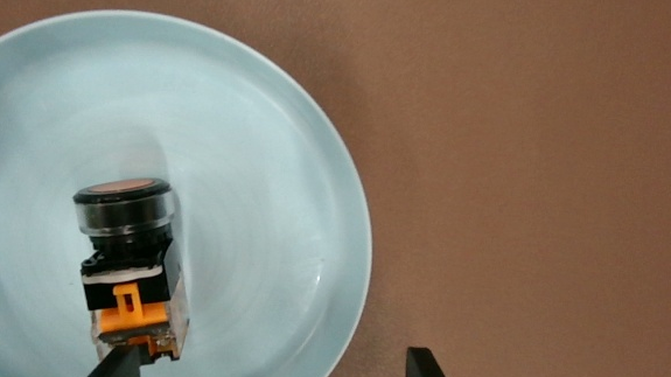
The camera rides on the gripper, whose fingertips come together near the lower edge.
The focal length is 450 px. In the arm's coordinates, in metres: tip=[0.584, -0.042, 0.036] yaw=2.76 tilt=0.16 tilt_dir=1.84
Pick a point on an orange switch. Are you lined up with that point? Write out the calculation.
Orange switch: pixel (130, 271)
Going straight down, the gripper lands at: (269, 321)
Error right in the picture ≈ -0.048 m
Error up in the picture ≈ 0.040 m
Picture right, in the arm's axes = (cos(yaw), sin(yaw)) = (cos(2.76), sin(2.76)) = (-0.928, 0.372)
Picture up, in the arm's axes = (-sin(yaw), cos(yaw)) = (-0.372, -0.928)
Move = error right * picture right + error up * picture up = -0.048 * (-0.928, 0.372) + 0.040 * (-0.372, -0.928) = (0.030, -0.055) m
Target = tip + move = (0.584, -0.042) + (0.030, -0.055) = (0.614, -0.097) m
Length of the move = sqrt(0.030^2 + (-0.055)^2) = 0.063 m
Lined up (within 0.02 m)? 0.063 >= 0.02, so no
